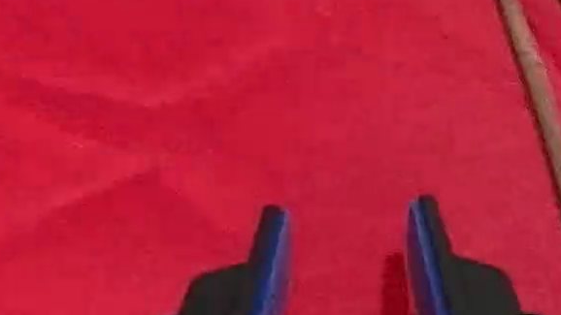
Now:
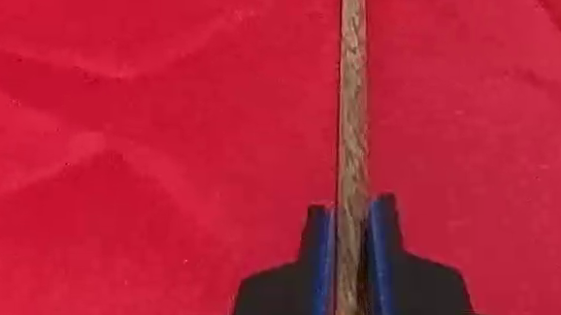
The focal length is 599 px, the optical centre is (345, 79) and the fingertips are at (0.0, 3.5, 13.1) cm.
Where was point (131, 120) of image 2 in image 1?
[164, 141]
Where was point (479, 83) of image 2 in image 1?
[478, 106]
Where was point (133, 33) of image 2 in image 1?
[162, 62]
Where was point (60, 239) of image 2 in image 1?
[102, 252]
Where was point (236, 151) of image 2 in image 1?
[263, 169]
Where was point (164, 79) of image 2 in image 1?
[192, 103]
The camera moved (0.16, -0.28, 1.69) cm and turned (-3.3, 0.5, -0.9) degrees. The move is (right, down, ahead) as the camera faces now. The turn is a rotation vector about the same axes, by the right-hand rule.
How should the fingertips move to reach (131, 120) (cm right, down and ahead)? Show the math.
Same point in image 1: (164, 141)
Lens distortion: too large to triangulate
Depth by eye ≈ 14.5 cm
Right of the camera ≈ -5.4 cm
Down from the camera ≈ 1.0 cm
From the fingertips = (right, down, depth) - fingertips = (-5.4, 1.0, 14.5) - (0.0, 3.5, 13.1) = (-5.4, -2.5, 1.4) cm
If I closed now, would that point be between the fingertips? no
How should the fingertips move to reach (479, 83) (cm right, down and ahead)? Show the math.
Same point in image 1: (478, 106)
Lens distortion: small
Corrected for the turn = (478, 106) rotated by (3.3, -0.5, 0.9) degrees = (472, 74)
Shift in y = 74 - 83 = -9 px, too small to triangulate
Depth by eye ≈ 16.3 cm
Right of the camera = (x - centre x) × depth / focal length = (479 - 345) × 16.3 / 599 = 3.6 cm
Down from the camera = (y - centre y) × depth / focal length = (83 - 79) × 16.3 / 599 = 0.1 cm
From the fingertips = (right, down, depth) - fingertips = (3.6, 0.1, 16.3) - (0.0, 3.5, 13.1) = (3.6, -3.4, 3.2) cm
If I closed now, would that point be between the fingertips? no
